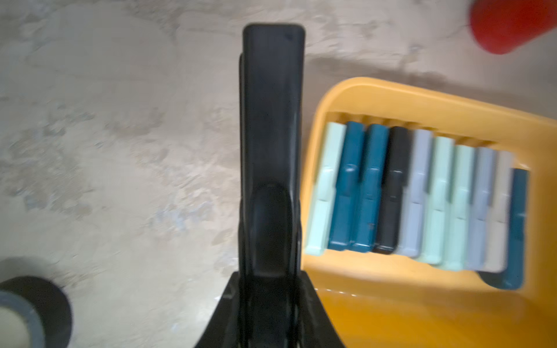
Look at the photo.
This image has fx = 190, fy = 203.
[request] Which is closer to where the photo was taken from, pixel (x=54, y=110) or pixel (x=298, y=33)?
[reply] Pixel (x=298, y=33).
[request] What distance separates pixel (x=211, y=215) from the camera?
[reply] Approximately 24.0 cm.
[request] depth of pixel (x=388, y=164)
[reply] Approximately 22.3 cm.
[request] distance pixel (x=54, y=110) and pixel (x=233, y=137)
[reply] Approximately 21.5 cm.
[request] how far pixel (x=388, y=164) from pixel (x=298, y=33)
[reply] Approximately 20.5 cm.
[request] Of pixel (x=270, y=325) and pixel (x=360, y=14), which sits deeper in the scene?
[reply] Pixel (x=360, y=14).
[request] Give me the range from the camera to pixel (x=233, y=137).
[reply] Approximately 24.8 cm.
